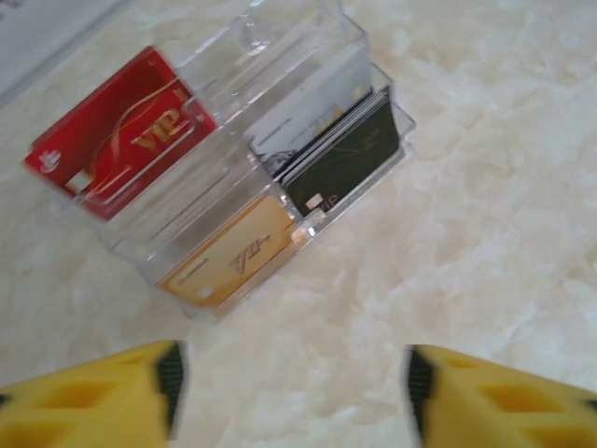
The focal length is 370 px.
Sliding the red card near (125, 134) toward the thin credit card near (320, 181)? Push it left or right, as the camera sees it? -> Right.
Which side of the image centre has room free of the red card near (125, 134), right or left? -> Right.
